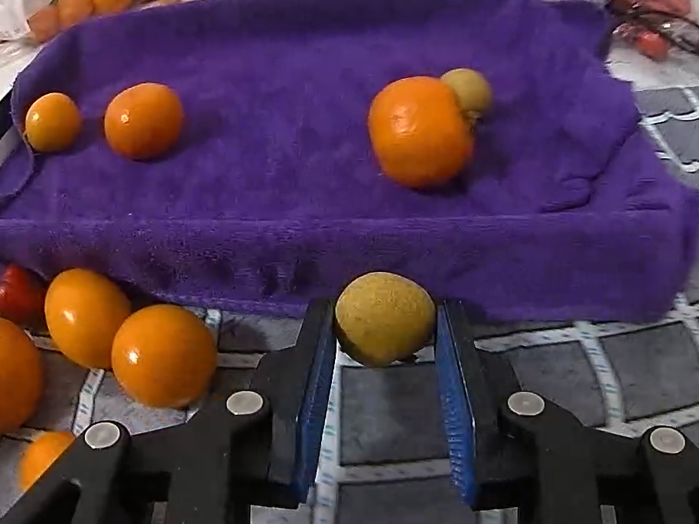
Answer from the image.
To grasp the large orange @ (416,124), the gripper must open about 3.6 cm.
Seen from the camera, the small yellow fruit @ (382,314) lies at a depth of 11.0 cm.
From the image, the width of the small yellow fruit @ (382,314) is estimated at 2.4 cm.
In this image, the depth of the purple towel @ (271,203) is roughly 18.5 cm.
